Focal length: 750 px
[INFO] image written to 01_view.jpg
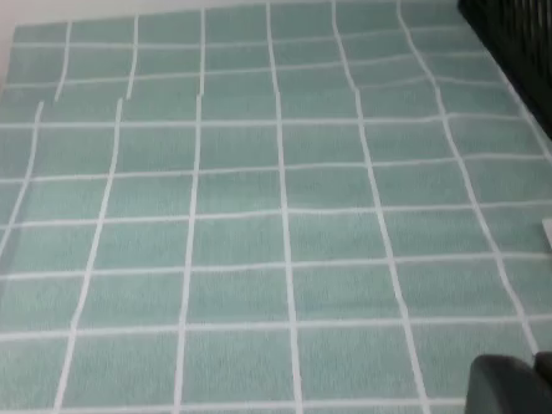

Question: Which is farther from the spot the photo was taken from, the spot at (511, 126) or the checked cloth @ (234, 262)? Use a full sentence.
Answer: Of the spot at (511, 126) and the checked cloth @ (234, 262), the more distant from the viewpoint is the spot at (511, 126).

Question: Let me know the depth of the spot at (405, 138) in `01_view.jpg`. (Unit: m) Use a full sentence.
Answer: The picture puts the spot at (405, 138) in `01_view.jpg` at a depth of 0.443 metres.

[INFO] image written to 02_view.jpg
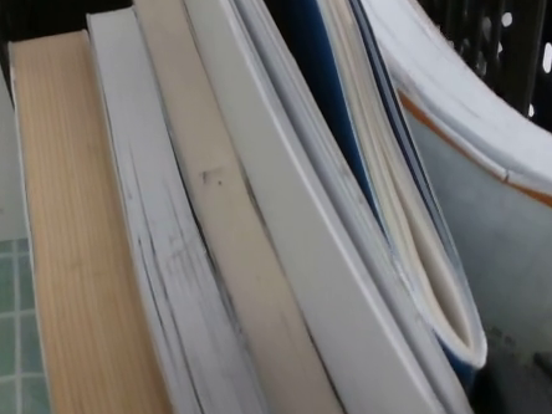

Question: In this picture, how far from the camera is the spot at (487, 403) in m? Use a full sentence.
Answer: The z-distance from the camera to the spot at (487, 403) is 0.107 metres.

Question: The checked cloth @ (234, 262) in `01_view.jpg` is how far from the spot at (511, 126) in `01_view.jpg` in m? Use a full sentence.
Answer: distance from the spot at (511, 126) in `01_view.jpg` to the checked cloth @ (234, 262) in `01_view.jpg` is roughly 0.191 metres

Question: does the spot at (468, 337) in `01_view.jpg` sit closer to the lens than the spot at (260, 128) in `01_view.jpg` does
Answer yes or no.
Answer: yes

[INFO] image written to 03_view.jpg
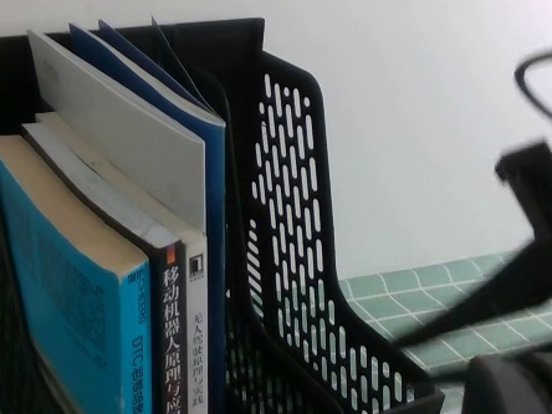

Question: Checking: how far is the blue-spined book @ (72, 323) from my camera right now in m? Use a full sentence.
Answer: The picture puts the blue-spined book @ (72, 323) at a depth of 0.385 metres.

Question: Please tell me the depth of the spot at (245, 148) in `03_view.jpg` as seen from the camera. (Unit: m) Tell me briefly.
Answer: The depth of the spot at (245, 148) in `03_view.jpg` is 0.648 metres.

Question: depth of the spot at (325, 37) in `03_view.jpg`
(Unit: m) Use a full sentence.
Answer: The picture puts the spot at (325, 37) in `03_view.jpg` at a depth of 0.663 metres.

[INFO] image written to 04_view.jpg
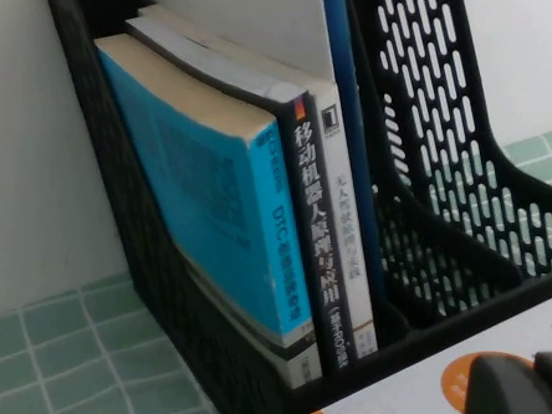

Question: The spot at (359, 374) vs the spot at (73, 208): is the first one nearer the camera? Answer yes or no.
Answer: yes

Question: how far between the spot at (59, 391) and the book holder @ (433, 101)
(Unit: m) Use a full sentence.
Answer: The Euclidean distance from the spot at (59, 391) to the book holder @ (433, 101) measures 0.348 metres.

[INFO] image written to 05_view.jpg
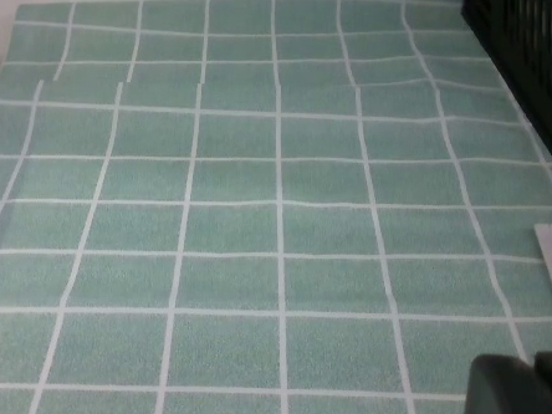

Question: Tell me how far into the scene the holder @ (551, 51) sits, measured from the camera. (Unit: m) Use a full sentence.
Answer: Looking through the camera, the holder @ (551, 51) is about 0.427 metres away.

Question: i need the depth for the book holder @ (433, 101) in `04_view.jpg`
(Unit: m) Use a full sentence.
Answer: From the lens, the book holder @ (433, 101) in `04_view.jpg` is about 0.584 metres away.

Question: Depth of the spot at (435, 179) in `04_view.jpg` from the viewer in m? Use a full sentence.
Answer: As far as I can tell, the spot at (435, 179) in `04_view.jpg` is 0.611 metres from the camera.

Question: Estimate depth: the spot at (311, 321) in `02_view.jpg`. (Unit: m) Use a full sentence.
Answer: From the lens, the spot at (311, 321) in `02_view.jpg` is about 0.165 metres away.

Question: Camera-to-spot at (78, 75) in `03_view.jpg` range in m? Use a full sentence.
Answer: Relative to the camera, the spot at (78, 75) in `03_view.jpg` sits at a depth of 0.438 metres.

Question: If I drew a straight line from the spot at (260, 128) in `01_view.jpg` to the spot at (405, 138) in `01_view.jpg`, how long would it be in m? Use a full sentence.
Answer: distance from the spot at (260, 128) in `01_view.jpg` to the spot at (405, 138) in `01_view.jpg` is roughly 0.086 metres

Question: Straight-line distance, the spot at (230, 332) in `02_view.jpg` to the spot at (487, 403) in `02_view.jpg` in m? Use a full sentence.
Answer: The distance of the spot at (230, 332) in `02_view.jpg` from the spot at (487, 403) in `02_view.jpg` is about 0.072 metres.

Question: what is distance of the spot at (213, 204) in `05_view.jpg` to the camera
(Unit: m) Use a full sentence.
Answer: The spot at (213, 204) in `05_view.jpg` has a depth from the camera of 0.396 metres.

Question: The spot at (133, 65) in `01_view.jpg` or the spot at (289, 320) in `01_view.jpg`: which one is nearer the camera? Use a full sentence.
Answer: For the spot at (133, 65) in `01_view.jpg` versus the spot at (289, 320) in `01_view.jpg`, closer to the camera is the spot at (289, 320) in `01_view.jpg`.

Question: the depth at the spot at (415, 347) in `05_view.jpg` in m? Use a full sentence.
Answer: The picture puts the spot at (415, 347) in `05_view.jpg` at a depth of 0.325 metres.

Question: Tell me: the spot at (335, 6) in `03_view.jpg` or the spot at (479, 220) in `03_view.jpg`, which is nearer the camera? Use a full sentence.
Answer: In the depth comparison of the spot at (335, 6) in `03_view.jpg` and the spot at (479, 220) in `03_view.jpg`, the closer one is the spot at (335, 6) in `03_view.jpg`.

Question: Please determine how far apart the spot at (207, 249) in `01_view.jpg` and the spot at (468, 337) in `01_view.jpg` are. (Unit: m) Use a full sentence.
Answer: The straight-line distance between the spot at (207, 249) in `01_view.jpg` and the spot at (468, 337) in `01_view.jpg` is 0.130 metres.

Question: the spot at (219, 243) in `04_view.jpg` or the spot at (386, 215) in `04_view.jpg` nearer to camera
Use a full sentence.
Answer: Between the spot at (219, 243) in `04_view.jpg` and the spot at (386, 215) in `04_view.jpg`, the one more in the foreground is the spot at (219, 243) in `04_view.jpg`.

